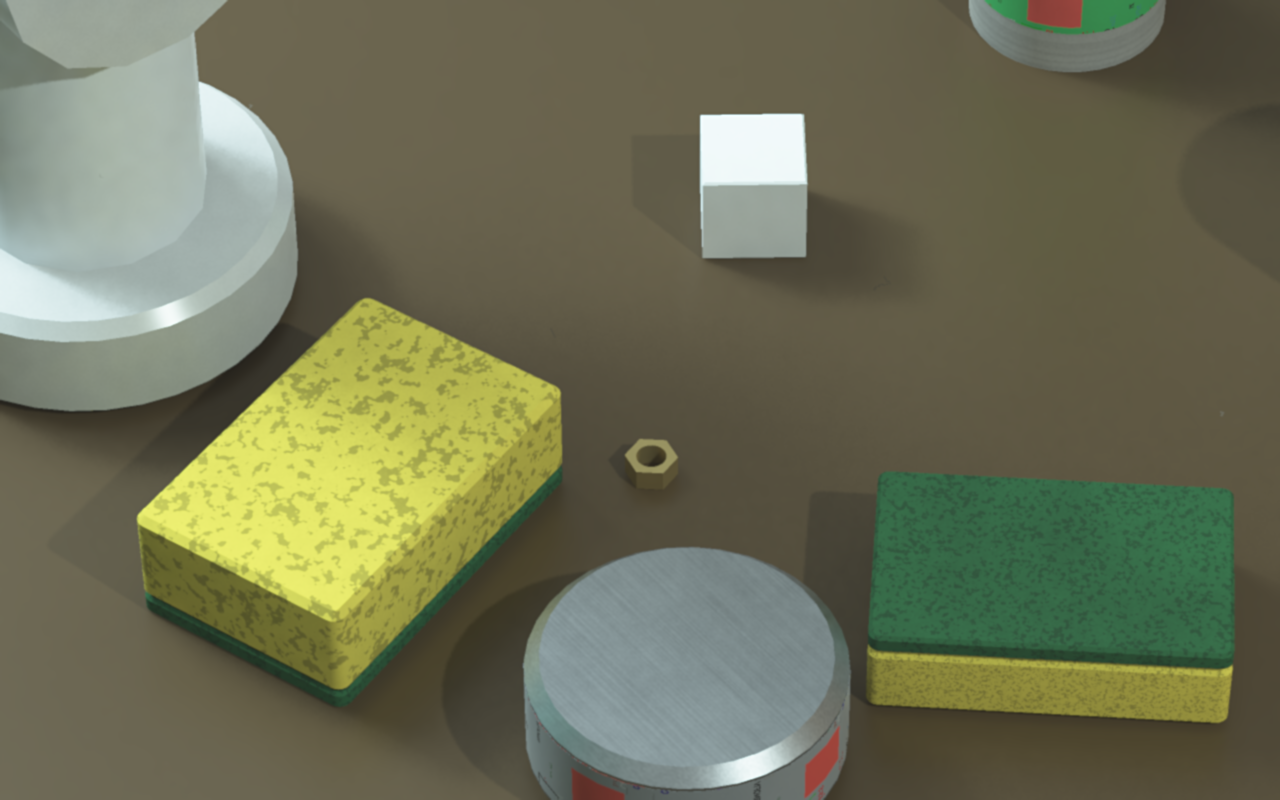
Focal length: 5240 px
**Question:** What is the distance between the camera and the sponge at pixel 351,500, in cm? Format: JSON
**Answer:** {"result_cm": 140}

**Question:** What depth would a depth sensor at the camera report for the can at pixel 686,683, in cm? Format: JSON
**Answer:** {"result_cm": 135}

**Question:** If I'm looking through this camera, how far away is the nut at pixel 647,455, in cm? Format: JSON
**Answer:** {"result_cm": 146}

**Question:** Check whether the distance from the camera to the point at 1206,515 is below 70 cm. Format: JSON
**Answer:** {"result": false}

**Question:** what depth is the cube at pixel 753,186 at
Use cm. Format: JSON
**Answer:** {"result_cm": 150}

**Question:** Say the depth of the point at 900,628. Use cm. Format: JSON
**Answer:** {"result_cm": 138}

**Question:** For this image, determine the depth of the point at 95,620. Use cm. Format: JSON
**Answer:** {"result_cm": 142}

